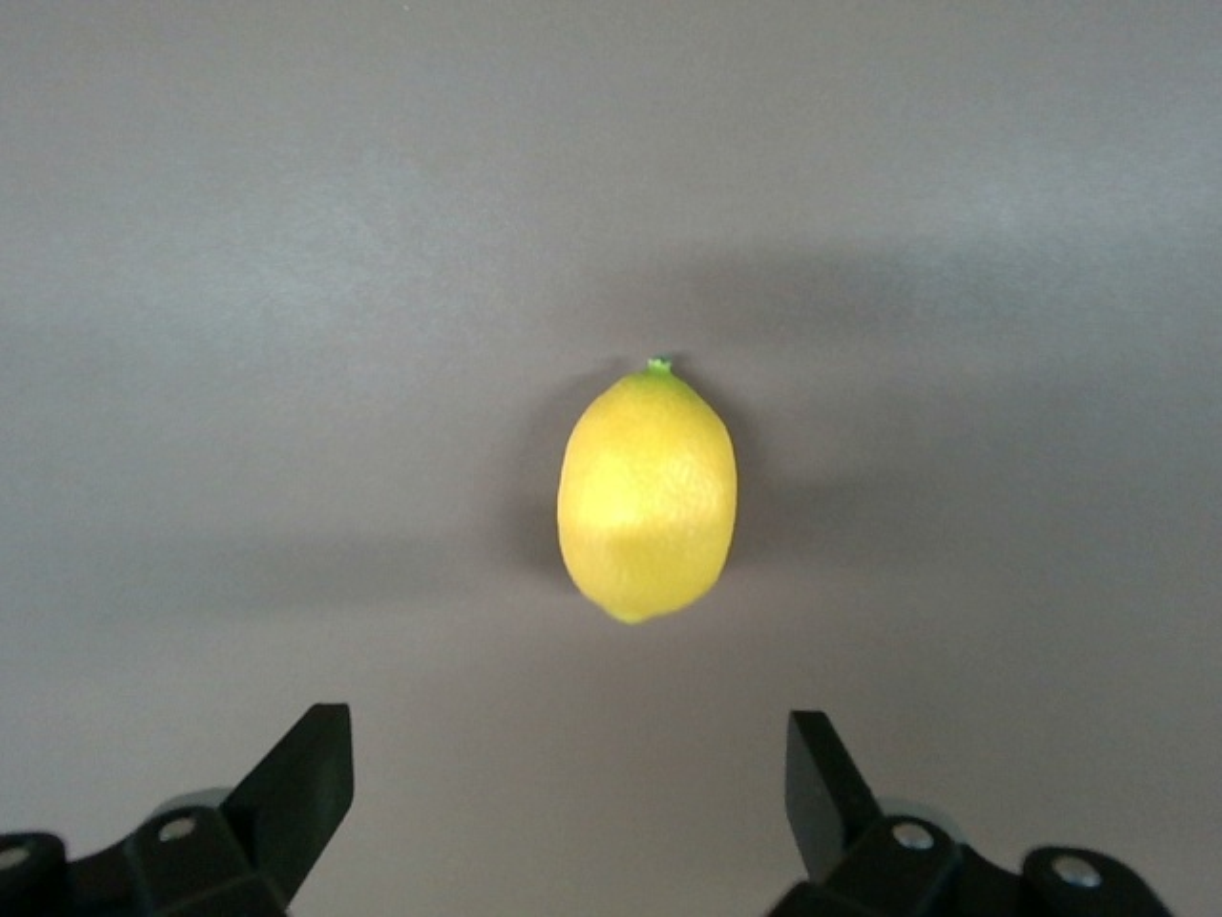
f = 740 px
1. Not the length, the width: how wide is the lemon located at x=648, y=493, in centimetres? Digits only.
6.1
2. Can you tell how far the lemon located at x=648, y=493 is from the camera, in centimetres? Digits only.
24.0
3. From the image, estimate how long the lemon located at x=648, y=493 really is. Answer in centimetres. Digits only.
9.1
